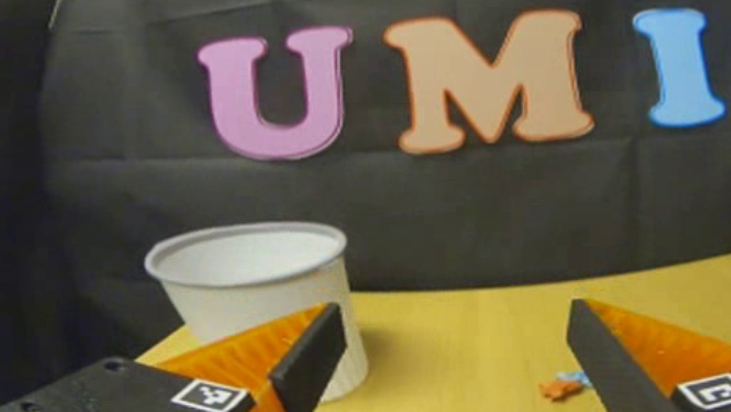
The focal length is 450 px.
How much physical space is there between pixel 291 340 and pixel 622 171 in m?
0.699

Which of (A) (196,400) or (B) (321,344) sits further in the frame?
(B) (321,344)

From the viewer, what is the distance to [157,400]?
0.265 feet

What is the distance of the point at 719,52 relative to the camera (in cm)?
57.8

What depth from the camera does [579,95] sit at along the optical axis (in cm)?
64.1

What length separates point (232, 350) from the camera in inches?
4.85

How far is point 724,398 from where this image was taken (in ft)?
0.194

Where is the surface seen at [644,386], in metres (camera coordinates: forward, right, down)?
(0.083, 0.062, 0.054)

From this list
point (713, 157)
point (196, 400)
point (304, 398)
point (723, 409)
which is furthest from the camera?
point (713, 157)

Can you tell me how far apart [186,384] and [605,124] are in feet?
2.417

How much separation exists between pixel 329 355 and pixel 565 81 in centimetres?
66.5

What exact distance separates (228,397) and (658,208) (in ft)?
2.577

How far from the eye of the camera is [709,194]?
628 mm

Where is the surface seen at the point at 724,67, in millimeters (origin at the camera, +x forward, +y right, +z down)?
(582, 671, -272)

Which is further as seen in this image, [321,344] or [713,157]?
[713,157]

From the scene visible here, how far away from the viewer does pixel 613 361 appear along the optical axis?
0.104 meters

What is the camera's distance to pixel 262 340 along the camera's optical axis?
0.133m
